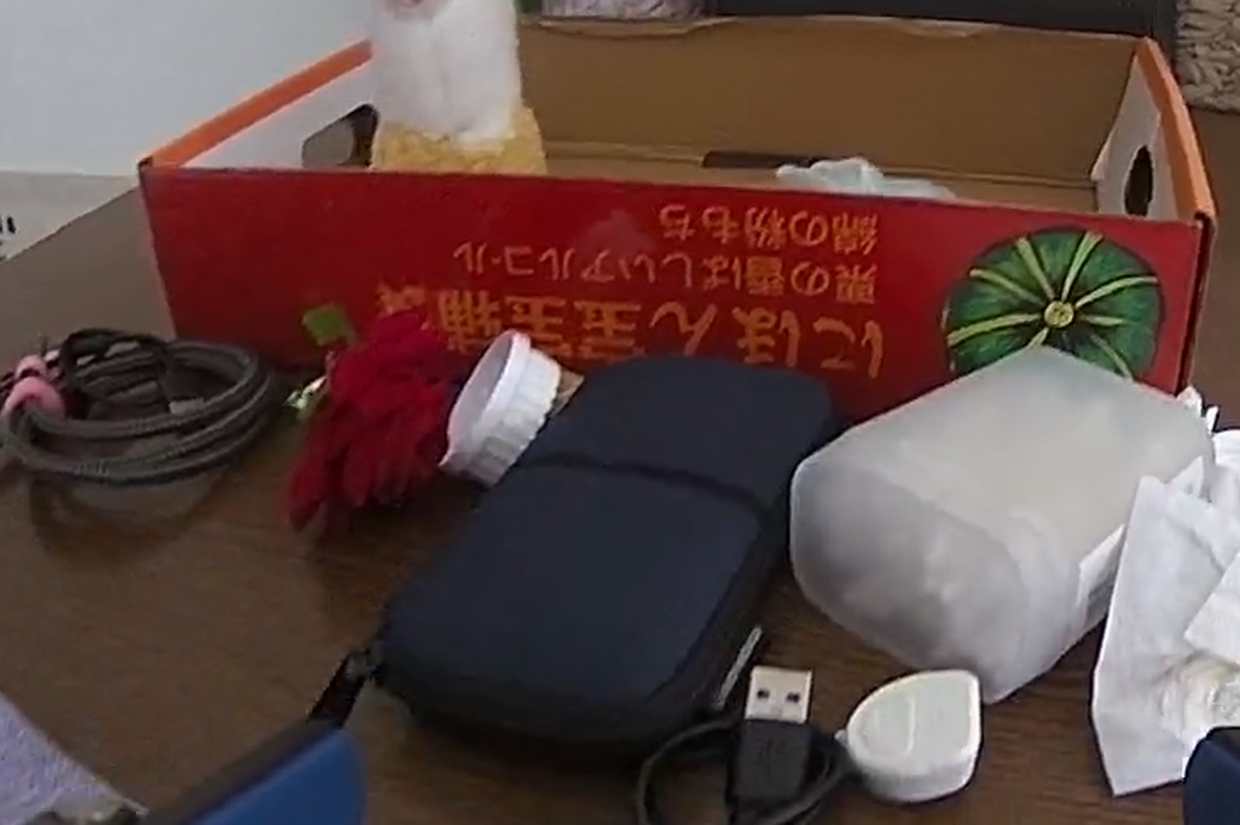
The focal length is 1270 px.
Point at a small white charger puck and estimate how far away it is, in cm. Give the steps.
Position in the image: (913, 739)
Edges: (838, 737), (982, 737)
Size in pixels = 982 - 838 = 144 px
Actual size ≈ 2.8 cm
Depth = focal length × actual size / size in pixels = 1270 × 2.8 / 144 = 24.7 cm
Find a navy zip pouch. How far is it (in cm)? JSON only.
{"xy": [624, 544], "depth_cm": 26.5}
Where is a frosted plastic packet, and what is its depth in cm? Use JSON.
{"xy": [989, 510], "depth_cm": 25.2}
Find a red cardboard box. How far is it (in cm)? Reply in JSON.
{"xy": [675, 272], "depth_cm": 34.9}
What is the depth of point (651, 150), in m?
0.575
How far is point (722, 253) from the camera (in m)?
0.343
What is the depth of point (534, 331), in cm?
36.9
